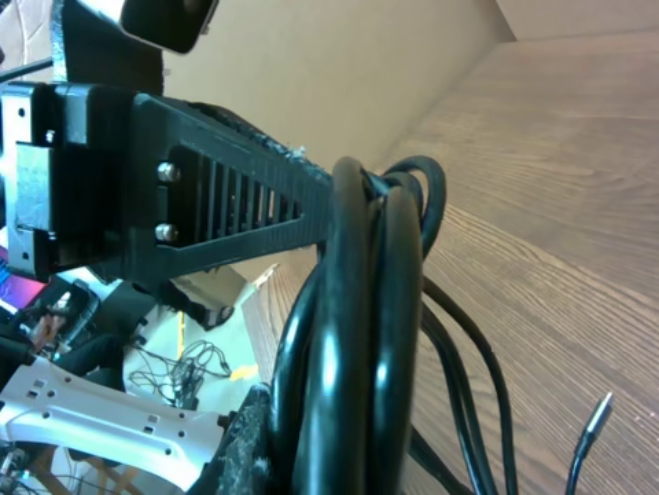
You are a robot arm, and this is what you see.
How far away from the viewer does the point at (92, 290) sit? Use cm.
343.8 centimetres
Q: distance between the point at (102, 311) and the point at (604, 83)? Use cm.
363.9 centimetres
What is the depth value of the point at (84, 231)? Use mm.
147 millimetres
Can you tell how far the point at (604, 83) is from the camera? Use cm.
65.2 centimetres
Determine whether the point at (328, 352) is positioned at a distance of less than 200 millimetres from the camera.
yes
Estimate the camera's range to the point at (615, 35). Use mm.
710 millimetres
